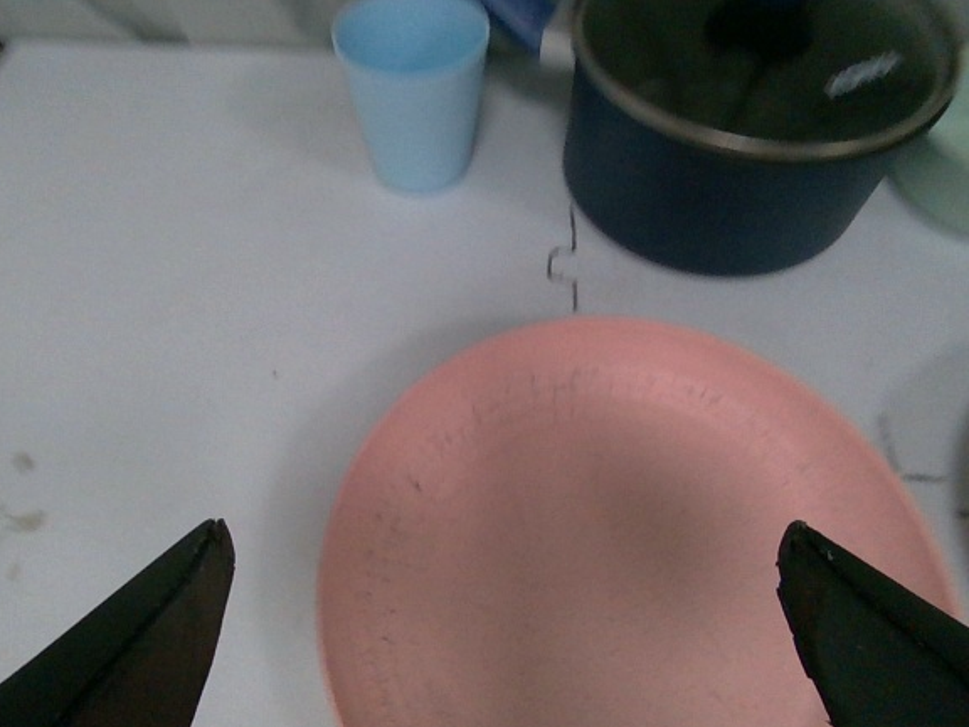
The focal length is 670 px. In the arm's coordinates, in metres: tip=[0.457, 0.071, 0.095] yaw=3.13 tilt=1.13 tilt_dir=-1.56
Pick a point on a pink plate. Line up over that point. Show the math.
Pink plate: at (549, 576)
Going straight down, the gripper lands at: (466, 714)
Offset right in the image ≈ 0.033 m
Offset up in the image ≈ 0.050 m
Image right, in the arm's axes = (cos(yaw), sin(yaw)) = (cos(3.13), sin(3.13)) = (-1.000, 0.012)
Image up, in the arm's axes = (-sin(yaw), cos(yaw)) = (-0.012, -1.000)
Move = offset right × image right + offset up × image up = 0.033 × (-1.000, 0.012) + 0.050 × (-0.012, -1.000) = (-0.034, -0.050) m
Goal = tip + move = (0.457, 0.071) + (-0.034, -0.050) = (0.423, 0.021) m
Distance to move = √((-0.034)² + (-0.050)²) = 0.060 m
Lined up before moving (within 0.02 m)? 0.060 ≥ 0.02, so no
